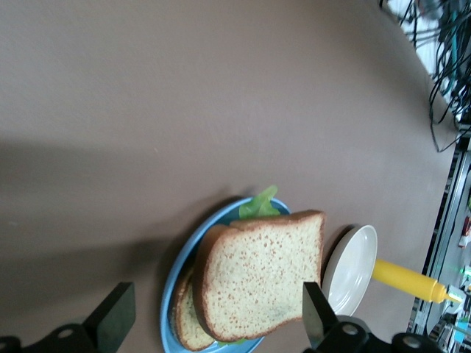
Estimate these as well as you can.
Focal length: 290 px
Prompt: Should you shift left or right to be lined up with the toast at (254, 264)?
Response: Right.

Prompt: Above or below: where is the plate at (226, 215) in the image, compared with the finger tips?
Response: Above.

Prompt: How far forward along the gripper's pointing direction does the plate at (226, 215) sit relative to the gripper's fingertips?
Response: 0.108m.

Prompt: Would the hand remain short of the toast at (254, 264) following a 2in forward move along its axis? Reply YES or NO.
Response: YES.

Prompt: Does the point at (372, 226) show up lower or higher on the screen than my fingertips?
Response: Higher.

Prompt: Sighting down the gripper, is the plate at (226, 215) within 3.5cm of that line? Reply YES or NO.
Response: YES.

